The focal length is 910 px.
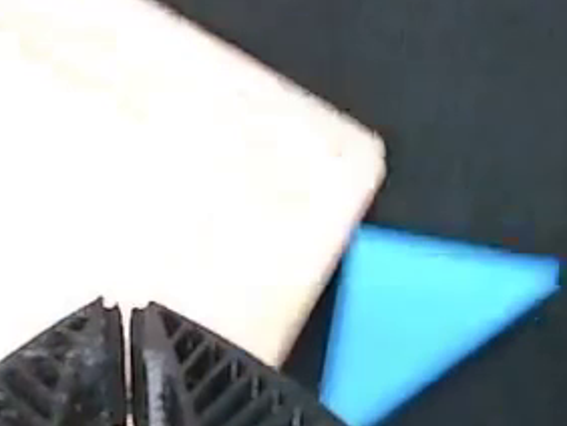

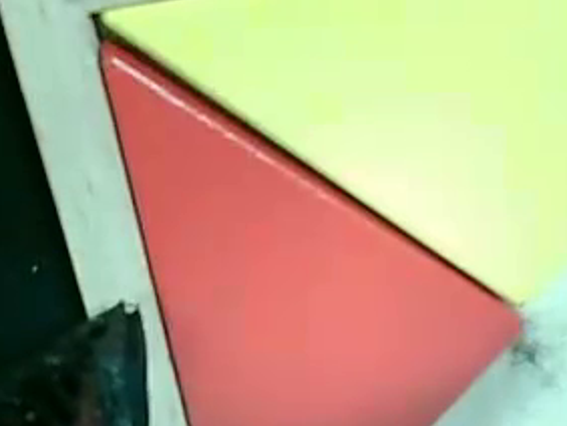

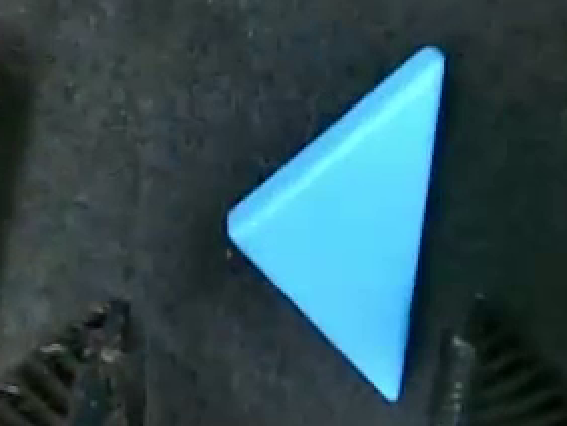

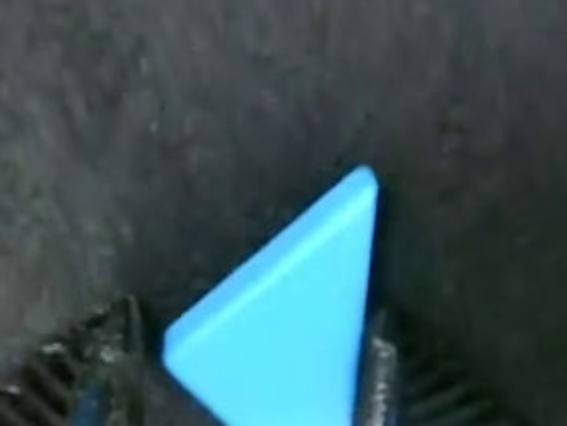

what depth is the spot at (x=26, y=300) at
11.8 cm
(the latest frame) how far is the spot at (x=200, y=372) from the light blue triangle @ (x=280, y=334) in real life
1.2 cm
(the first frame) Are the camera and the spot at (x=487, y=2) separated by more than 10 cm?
yes
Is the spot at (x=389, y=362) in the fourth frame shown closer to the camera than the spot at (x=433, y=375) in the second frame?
yes
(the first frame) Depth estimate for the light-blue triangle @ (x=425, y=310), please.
15.1 cm
